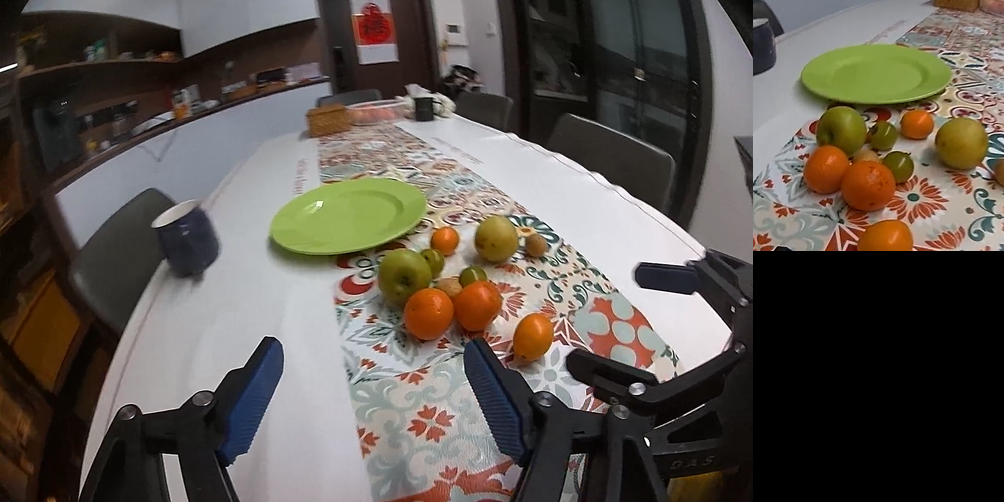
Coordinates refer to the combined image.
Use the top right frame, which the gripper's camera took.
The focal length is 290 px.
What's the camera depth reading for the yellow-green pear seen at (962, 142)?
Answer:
I'd say 0.247 metres.
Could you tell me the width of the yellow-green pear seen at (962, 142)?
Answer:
Looks like 0.049 metres.
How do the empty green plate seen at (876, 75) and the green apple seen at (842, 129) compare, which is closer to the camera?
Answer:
The green apple sits closer.
